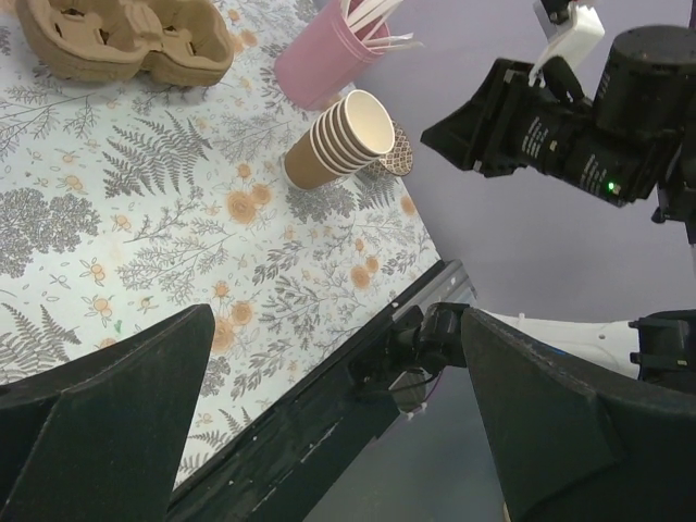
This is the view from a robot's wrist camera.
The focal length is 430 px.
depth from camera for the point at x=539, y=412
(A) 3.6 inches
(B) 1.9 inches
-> (A)
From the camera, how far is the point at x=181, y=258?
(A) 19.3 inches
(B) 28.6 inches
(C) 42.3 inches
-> (A)
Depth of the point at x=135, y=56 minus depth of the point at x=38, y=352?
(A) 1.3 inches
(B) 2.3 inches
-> (B)
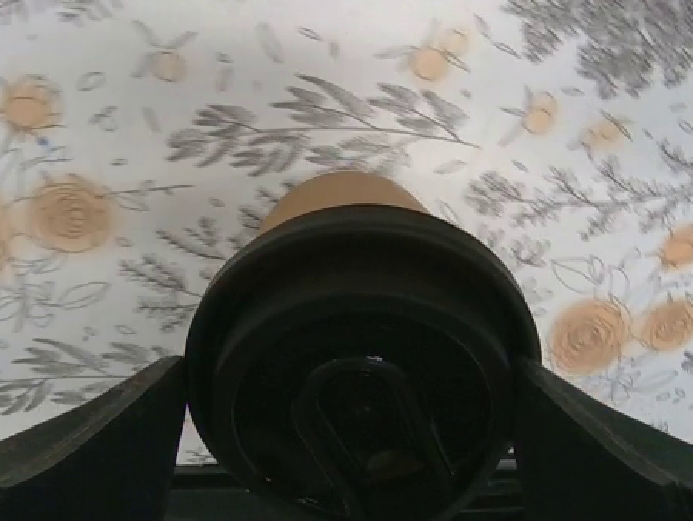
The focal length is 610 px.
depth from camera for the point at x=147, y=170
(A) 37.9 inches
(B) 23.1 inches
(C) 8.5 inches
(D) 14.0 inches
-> (C)
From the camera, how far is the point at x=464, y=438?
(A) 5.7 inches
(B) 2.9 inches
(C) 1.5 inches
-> (A)
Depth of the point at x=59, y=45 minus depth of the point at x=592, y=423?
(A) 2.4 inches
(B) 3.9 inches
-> (B)
